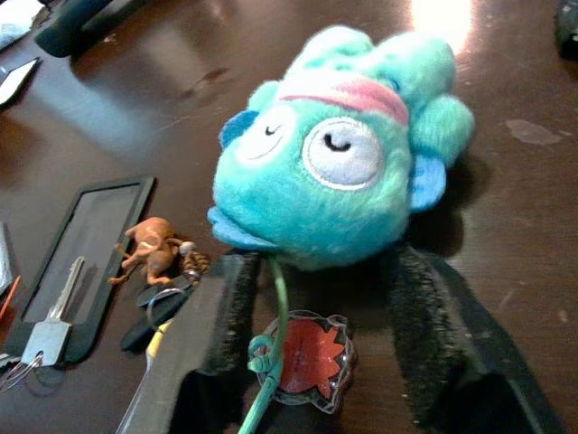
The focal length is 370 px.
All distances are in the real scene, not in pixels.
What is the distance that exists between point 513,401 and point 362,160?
0.06 meters

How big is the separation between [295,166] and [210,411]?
0.06 metres

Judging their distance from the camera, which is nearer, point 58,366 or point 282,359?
point 282,359

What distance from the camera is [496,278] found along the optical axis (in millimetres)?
105

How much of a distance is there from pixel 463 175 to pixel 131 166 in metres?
0.19

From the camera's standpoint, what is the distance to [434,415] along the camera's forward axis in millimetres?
74

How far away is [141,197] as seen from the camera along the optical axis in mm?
197

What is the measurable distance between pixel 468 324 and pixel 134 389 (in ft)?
0.40

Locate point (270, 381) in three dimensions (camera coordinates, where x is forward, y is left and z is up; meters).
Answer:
(0.109, 0.006, -0.050)

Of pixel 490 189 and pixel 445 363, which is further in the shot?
pixel 490 189

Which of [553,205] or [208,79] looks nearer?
[553,205]

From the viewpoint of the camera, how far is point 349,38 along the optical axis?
126mm

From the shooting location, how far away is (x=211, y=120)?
0.689 ft

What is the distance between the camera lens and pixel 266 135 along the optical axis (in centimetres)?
10.6

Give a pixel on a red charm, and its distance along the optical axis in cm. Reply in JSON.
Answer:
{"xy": [305, 363], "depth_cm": 11.2}

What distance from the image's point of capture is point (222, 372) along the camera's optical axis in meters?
0.07

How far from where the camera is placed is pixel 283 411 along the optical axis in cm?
11.0

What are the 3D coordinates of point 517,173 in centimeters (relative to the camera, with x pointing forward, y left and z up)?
(11.8, -7.4, 1.3)
